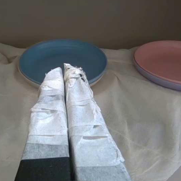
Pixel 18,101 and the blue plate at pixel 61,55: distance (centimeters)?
About 18.7 cm.
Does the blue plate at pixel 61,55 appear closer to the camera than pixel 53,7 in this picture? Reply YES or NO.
YES
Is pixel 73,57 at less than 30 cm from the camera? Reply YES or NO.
NO
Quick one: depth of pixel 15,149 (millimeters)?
About 405 mm.
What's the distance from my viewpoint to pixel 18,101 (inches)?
Roughly 16.2 in.
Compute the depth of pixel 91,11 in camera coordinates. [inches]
Roughly 25.8 in from the viewpoint.
